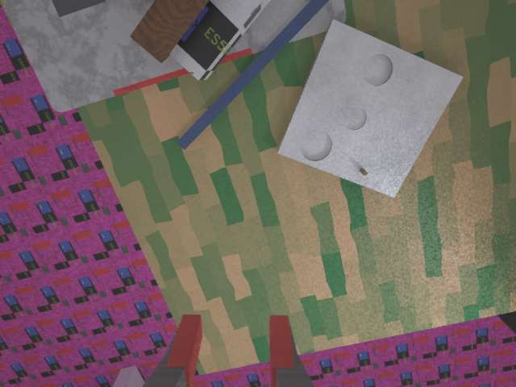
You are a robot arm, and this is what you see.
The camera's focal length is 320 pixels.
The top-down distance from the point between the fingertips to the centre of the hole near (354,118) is 134mm.
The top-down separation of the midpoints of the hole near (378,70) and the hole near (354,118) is 54mm.
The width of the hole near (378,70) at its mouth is 32mm.
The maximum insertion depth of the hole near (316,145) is 5mm.
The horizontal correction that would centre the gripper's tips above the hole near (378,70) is 179mm.
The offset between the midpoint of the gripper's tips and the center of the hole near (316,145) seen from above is 83mm.
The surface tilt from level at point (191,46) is 0°.
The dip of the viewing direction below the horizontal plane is 69°.
